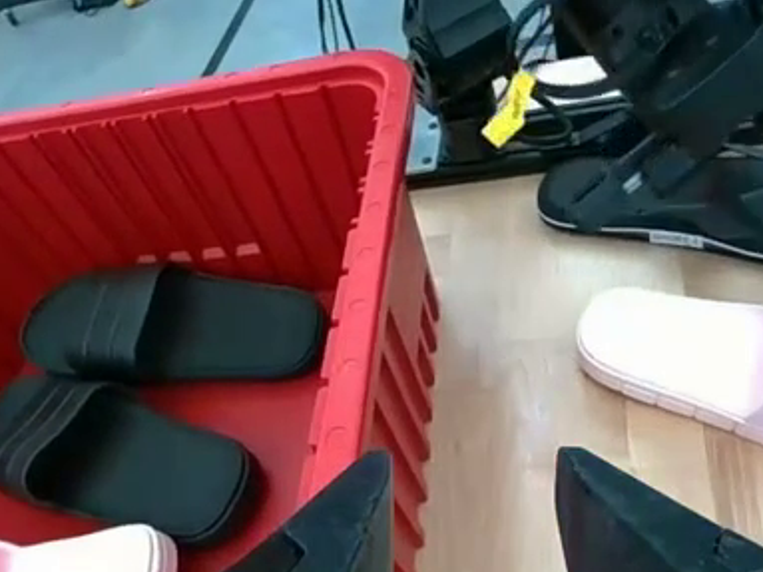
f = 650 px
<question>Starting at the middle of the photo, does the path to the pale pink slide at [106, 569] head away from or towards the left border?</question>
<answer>towards</answer>
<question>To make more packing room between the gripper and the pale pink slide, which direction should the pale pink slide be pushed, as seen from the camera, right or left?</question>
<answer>left</answer>
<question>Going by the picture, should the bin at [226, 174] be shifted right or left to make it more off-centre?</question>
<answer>left</answer>
